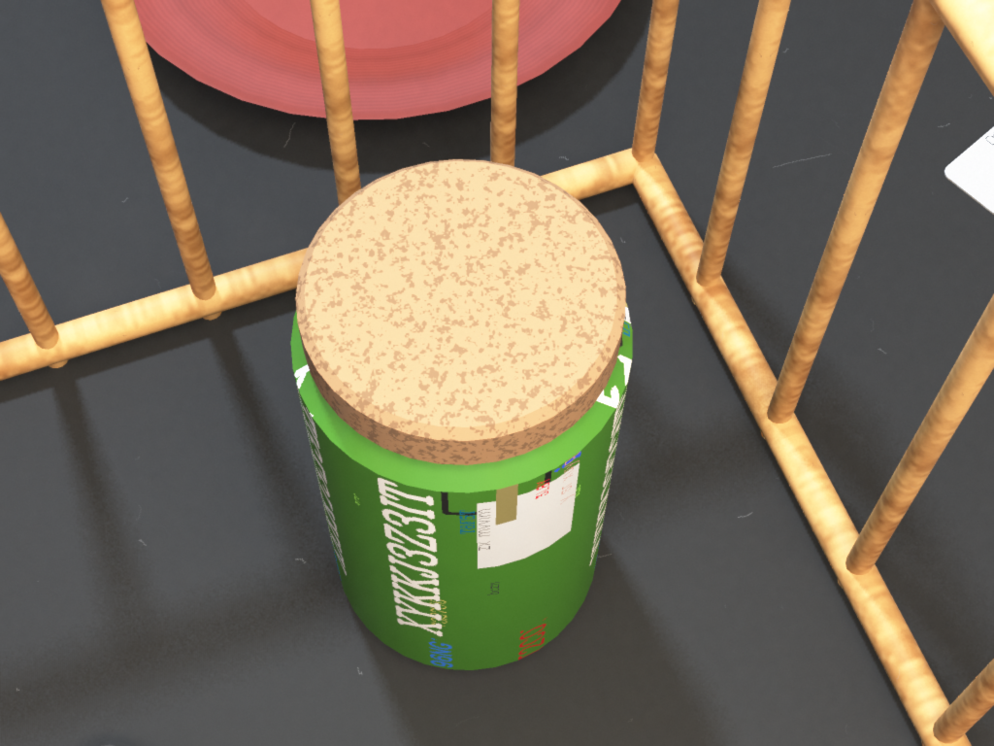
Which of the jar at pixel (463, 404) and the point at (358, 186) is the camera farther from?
The point at (358, 186)

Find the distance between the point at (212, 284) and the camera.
46.2 cm

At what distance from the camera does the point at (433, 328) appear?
30.9 cm

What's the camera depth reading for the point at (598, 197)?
50.0 cm

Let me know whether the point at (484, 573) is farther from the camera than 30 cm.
Yep

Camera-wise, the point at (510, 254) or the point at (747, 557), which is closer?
The point at (510, 254)

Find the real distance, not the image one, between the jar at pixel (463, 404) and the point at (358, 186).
16.2 cm

